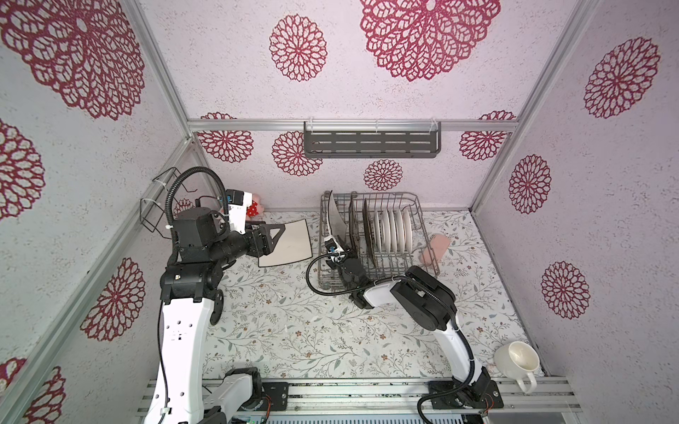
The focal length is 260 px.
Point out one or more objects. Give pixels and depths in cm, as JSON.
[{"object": "aluminium base rail", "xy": [312, 396], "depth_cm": 76.5}, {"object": "white ceramic mug", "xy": [518, 360], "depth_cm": 81.6}, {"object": "grey wire dish rack", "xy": [383, 253], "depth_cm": 107.7}, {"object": "pink sponge", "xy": [439, 243], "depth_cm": 109.6}]
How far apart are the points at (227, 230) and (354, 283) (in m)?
0.41
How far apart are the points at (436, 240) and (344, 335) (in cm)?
55.2
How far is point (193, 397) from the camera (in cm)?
38.4
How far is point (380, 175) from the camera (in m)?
1.15
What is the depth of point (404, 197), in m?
1.20
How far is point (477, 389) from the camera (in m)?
0.64
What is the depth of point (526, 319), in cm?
95.4
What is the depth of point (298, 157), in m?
1.07
